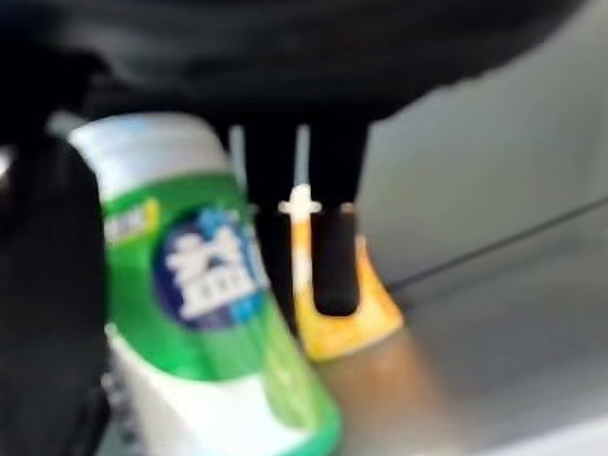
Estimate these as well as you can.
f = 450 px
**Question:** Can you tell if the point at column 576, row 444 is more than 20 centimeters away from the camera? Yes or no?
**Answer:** no

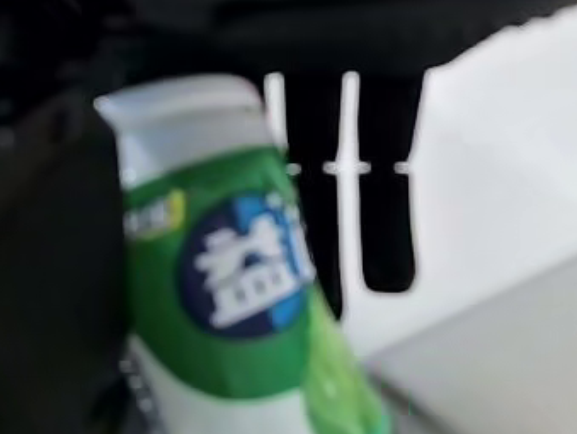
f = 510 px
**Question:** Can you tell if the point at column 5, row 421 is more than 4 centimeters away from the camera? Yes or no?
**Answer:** yes

